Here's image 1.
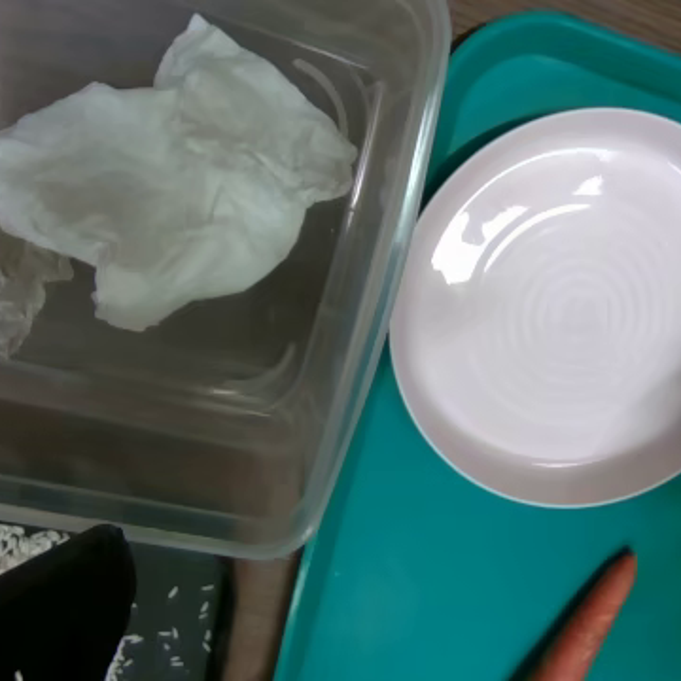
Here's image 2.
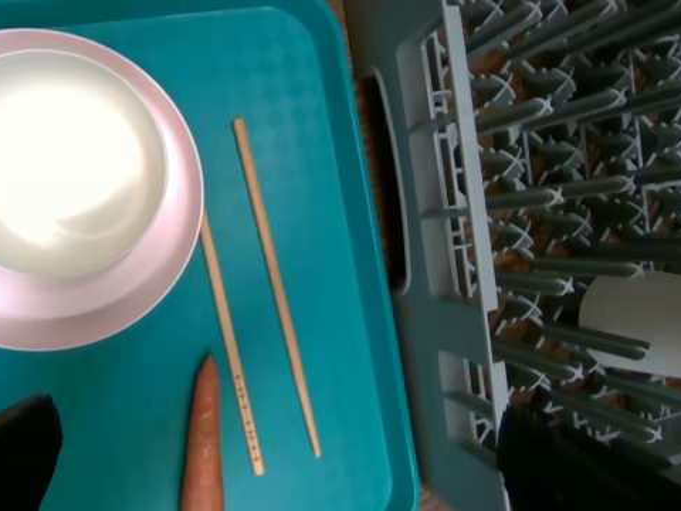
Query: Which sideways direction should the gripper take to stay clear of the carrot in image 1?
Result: left
